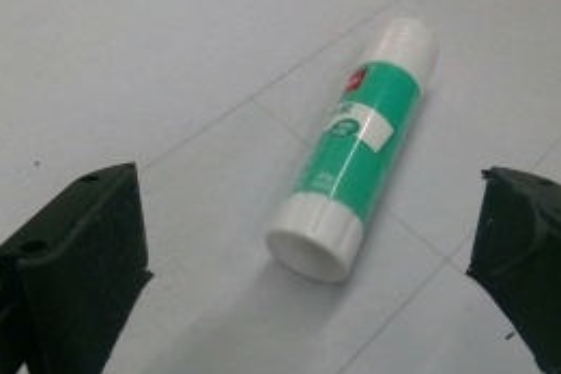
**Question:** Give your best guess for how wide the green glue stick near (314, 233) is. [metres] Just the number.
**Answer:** 0.023

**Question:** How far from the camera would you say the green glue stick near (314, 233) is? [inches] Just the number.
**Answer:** 4.8

